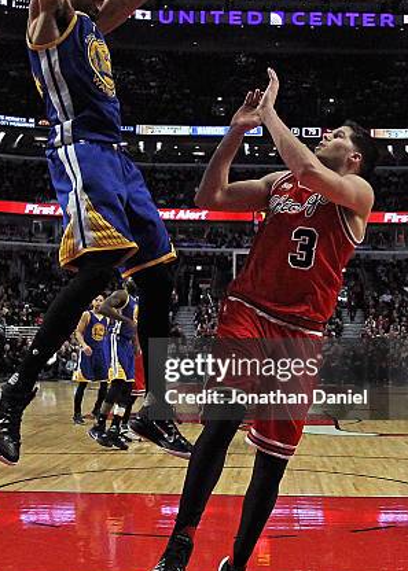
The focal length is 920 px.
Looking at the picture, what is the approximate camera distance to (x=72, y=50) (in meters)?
3.68

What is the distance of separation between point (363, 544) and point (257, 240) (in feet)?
8.45

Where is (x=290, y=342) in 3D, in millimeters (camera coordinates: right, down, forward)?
(397, 261, 4254)

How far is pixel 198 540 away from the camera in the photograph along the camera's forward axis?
610 centimetres

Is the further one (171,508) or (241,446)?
(241,446)

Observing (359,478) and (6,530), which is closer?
(6,530)

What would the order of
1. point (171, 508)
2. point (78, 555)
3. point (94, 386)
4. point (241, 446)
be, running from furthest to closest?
point (94, 386)
point (241, 446)
point (171, 508)
point (78, 555)

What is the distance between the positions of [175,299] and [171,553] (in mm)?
30435

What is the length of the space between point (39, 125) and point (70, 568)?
1228 inches

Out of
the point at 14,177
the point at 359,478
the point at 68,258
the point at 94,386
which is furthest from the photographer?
the point at 14,177

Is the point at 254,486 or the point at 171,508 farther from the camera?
the point at 171,508

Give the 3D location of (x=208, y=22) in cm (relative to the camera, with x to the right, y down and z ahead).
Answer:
(16, -1026, 3550)

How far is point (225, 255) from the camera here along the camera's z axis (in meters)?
36.2

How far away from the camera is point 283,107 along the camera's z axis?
122 ft

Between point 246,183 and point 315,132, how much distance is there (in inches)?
1229

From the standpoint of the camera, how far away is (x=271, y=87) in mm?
4139

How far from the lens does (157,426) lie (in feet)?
13.5

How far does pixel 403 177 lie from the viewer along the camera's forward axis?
37737mm

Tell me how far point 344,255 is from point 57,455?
6.56 metres

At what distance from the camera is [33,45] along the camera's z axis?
368 centimetres

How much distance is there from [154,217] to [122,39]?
33412mm

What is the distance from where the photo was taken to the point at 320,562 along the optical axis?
5.48 metres

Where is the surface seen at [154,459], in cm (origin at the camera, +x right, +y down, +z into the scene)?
(-53, 187, 1001)
